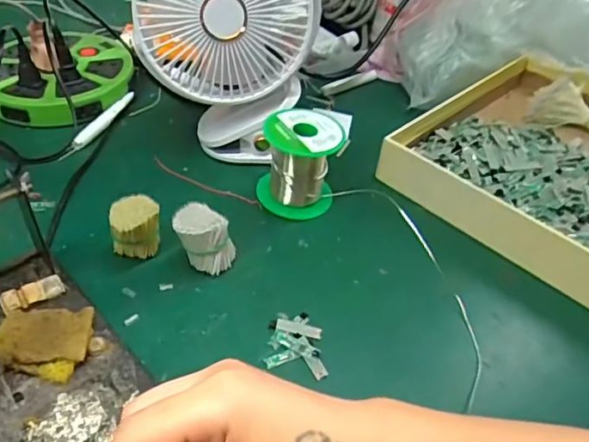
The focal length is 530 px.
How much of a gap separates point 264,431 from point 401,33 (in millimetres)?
530

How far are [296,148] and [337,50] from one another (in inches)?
12.39

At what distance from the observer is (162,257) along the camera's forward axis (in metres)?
0.42

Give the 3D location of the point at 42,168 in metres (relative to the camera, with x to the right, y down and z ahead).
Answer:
(-0.237, -0.049, 0.492)

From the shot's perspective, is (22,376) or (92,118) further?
(92,118)

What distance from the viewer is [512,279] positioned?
43.7cm

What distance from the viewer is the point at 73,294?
378 millimetres

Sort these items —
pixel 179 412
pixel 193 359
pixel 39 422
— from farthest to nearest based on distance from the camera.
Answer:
1. pixel 193 359
2. pixel 39 422
3. pixel 179 412

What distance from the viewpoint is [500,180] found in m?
0.48

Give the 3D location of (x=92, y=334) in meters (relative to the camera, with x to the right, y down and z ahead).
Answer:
(-0.134, 0.075, 0.347)

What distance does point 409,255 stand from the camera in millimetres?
421

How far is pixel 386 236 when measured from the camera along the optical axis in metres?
0.43

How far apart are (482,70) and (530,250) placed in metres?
0.24

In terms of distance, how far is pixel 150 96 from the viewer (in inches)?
23.51

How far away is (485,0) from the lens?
58.7 centimetres

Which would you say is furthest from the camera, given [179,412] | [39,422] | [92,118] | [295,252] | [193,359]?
[92,118]

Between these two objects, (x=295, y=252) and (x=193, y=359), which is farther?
(x=295, y=252)

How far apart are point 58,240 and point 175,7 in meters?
0.22

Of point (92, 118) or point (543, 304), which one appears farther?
point (92, 118)

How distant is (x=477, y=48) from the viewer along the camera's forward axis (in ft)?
1.96

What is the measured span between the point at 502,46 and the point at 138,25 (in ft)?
1.28

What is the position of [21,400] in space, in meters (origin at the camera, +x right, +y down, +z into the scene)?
(-0.166, 0.109, 0.317)

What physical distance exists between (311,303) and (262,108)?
0.21m
